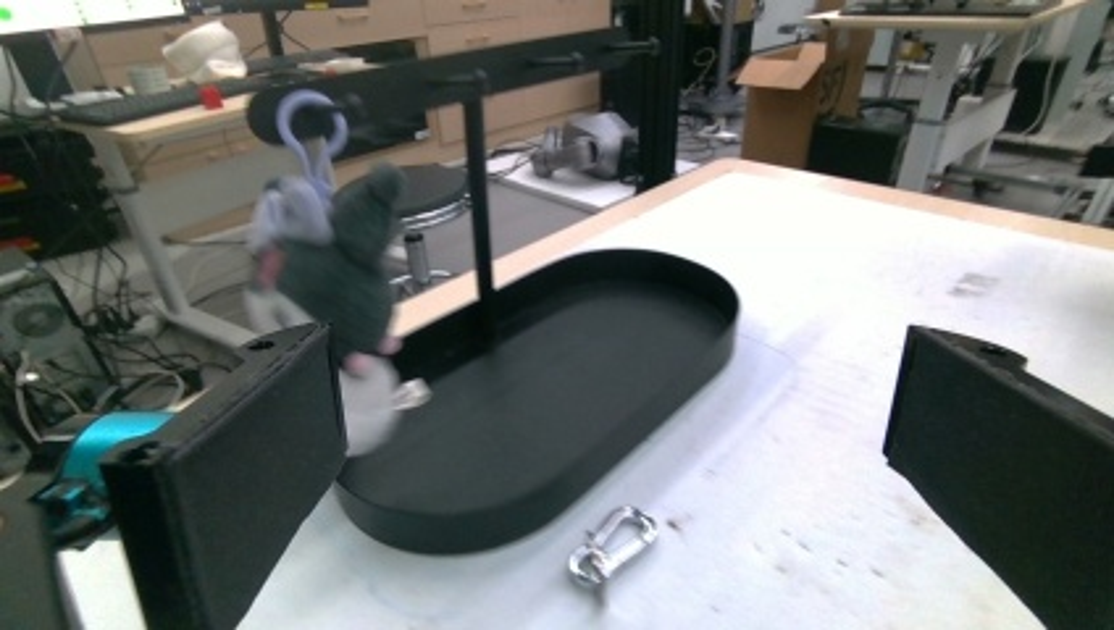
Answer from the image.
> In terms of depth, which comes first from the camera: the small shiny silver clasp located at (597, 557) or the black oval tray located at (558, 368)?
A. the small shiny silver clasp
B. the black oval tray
A.
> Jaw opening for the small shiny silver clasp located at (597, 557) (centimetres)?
1.9 centimetres
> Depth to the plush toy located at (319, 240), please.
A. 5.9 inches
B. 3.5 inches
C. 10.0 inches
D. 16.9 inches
C.
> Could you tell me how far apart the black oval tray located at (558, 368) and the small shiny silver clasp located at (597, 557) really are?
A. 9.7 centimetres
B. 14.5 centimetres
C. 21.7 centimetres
B.
